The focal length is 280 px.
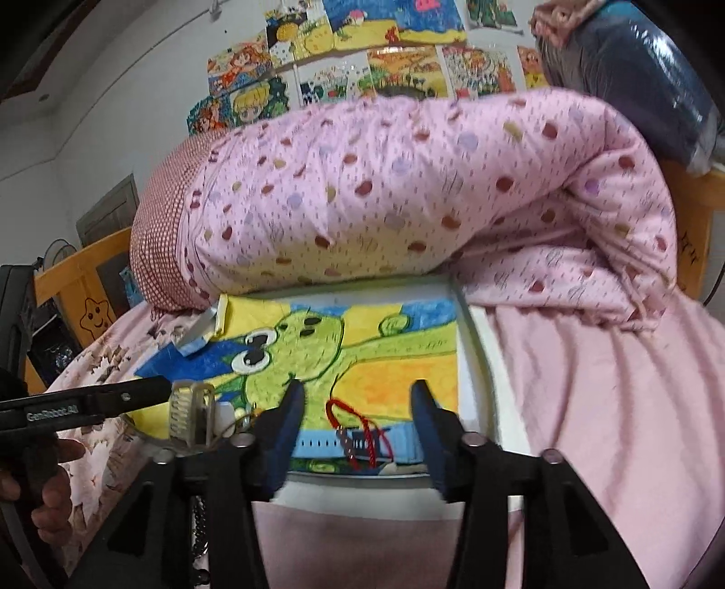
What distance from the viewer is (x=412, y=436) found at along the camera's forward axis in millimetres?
137

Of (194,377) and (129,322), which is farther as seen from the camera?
(129,322)

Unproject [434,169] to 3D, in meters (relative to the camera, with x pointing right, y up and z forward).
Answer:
(0.069, 0.130, 0.217)

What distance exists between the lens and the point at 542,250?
10.55 inches

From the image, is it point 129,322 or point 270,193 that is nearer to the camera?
point 270,193

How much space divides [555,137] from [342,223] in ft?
0.762

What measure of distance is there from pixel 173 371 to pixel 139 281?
0.280m

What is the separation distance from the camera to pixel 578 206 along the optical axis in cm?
21.9

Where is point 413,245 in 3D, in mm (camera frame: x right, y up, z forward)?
(57, 73, 278)

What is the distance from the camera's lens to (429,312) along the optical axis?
316 millimetres

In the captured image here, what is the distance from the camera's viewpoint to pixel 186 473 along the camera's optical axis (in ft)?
0.203

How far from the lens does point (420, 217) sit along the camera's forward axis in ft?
0.811

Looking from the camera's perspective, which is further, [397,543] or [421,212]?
[421,212]

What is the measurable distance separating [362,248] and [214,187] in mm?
265

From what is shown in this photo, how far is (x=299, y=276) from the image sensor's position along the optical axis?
0.349 m

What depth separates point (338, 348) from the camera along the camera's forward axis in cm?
29.8

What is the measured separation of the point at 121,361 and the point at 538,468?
517 millimetres

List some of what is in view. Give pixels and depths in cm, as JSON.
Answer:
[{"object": "blue strap", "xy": [317, 449], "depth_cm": 17.1}, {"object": "clip", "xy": [190, 412], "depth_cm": 18.2}]
